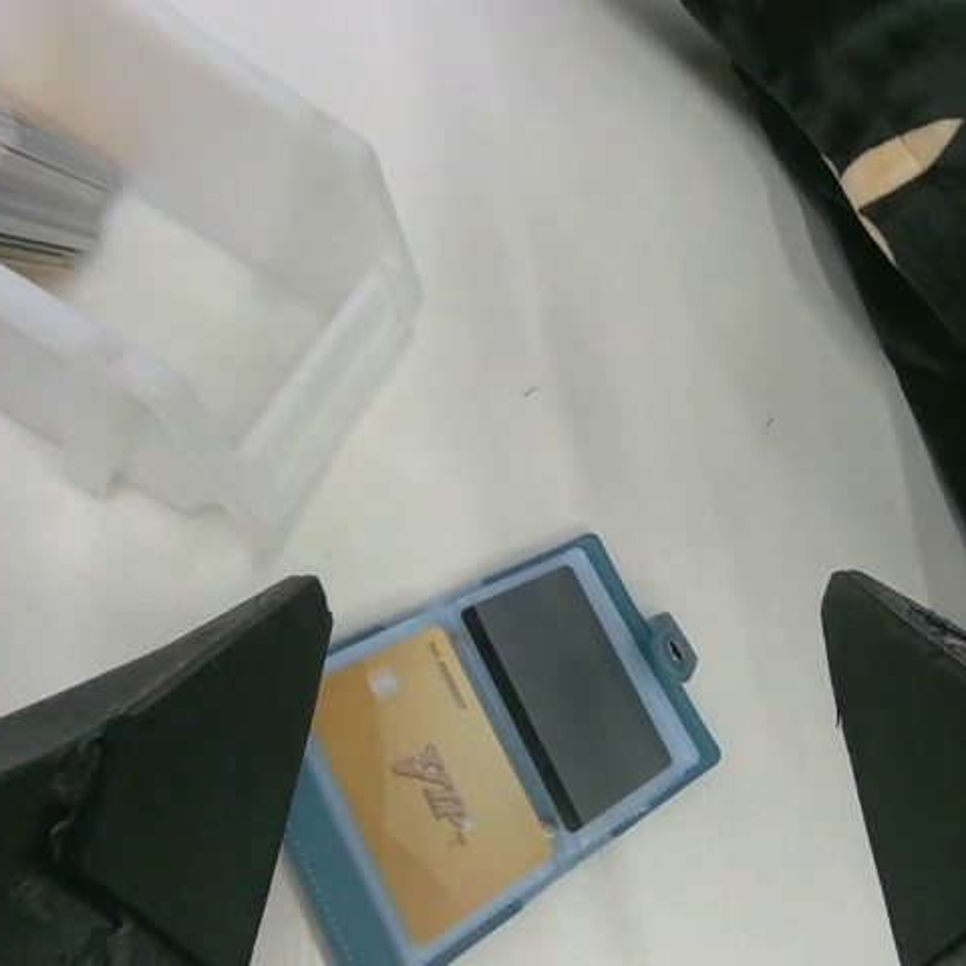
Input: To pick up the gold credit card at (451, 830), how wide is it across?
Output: A grasp on the gold credit card at (451, 830) requires a jaw opening of about 2.0 inches.
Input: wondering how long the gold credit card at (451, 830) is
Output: In the real world, the longest dimension of the gold credit card at (451, 830) is about 3.3 inches.
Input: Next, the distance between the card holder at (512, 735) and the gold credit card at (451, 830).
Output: As the crow flies, the card holder at (512, 735) to the gold credit card at (451, 830) is 1.5 inches.
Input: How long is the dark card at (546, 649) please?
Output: The true length of the dark card at (546, 649), not its pixel size, is 3.3 inches.
